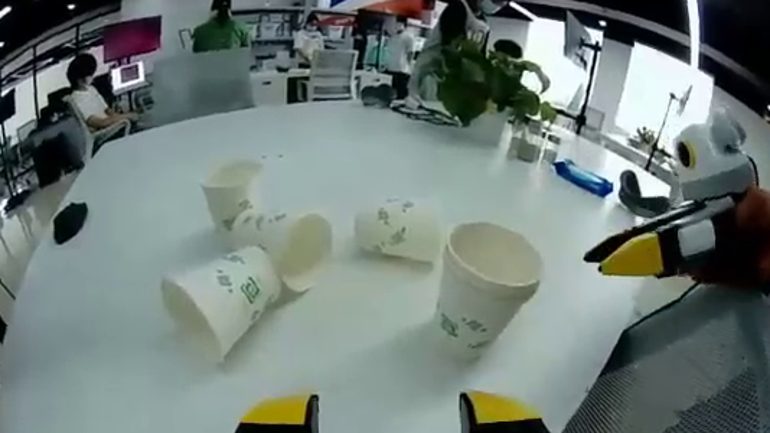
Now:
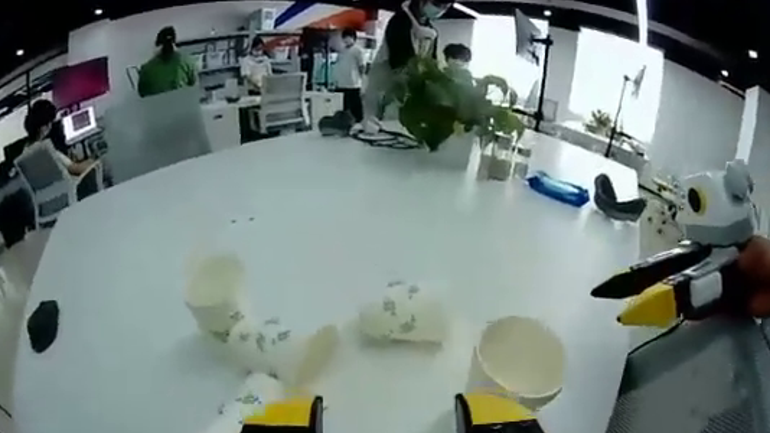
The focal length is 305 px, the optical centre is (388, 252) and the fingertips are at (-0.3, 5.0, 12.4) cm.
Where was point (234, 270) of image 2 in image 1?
[252, 170]
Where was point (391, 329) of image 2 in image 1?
[383, 241]
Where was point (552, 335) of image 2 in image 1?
[532, 248]
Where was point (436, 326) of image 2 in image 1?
[427, 245]
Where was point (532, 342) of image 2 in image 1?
[512, 250]
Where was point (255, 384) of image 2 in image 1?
[245, 252]
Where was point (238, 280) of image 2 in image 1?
[254, 176]
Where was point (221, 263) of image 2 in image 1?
[242, 165]
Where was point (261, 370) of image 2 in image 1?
[253, 243]
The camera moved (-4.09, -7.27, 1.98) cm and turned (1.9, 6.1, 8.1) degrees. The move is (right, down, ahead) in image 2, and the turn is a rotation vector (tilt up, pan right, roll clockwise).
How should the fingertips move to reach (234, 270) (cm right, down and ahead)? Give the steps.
Match in image 1: (252, 170)
Lens distortion: too large to triangulate
Depth ≈ 26.0 cm
Right of the camera ≈ -14.5 cm
Down from the camera ≈ 1.8 cm
From the fingertips = (right, down, depth) - fingertips = (-14.5, 1.8, 26.0) - (-0.3, 5.0, 12.4) = (-14.2, -3.2, 13.6) cm
Between the fingers? no
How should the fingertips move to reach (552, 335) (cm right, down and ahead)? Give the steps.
Match in image 1: (532, 248)
Lens distortion: too large to triangulate
Depth ≈ 20.7 cm
Right of the camera ≈ 12.9 cm
Down from the camera ≈ 6.5 cm
From the fingertips = (right, down, depth) - fingertips = (12.9, 6.5, 20.7) - (-0.3, 5.0, 12.4) = (13.2, 1.5, 8.3) cm
Between the fingers? no
